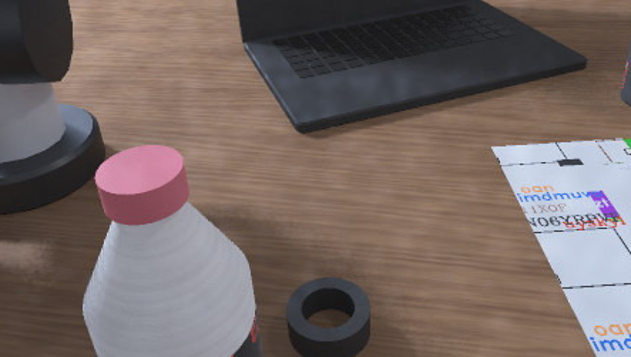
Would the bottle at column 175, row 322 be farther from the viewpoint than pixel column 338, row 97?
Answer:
no
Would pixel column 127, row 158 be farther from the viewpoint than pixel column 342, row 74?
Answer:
no
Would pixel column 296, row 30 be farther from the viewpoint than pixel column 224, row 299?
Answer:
yes
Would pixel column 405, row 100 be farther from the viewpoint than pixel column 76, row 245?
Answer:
yes
